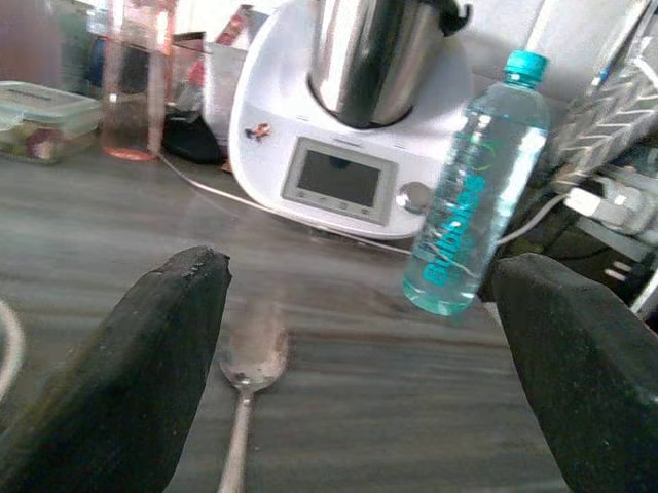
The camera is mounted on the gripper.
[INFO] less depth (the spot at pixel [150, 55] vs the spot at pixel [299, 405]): the spot at pixel [299, 405]
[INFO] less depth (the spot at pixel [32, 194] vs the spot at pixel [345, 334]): the spot at pixel [345, 334]
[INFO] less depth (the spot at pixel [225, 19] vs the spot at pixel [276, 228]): the spot at pixel [276, 228]
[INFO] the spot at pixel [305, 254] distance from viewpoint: 42 cm
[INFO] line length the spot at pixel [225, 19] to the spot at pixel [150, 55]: 17 cm
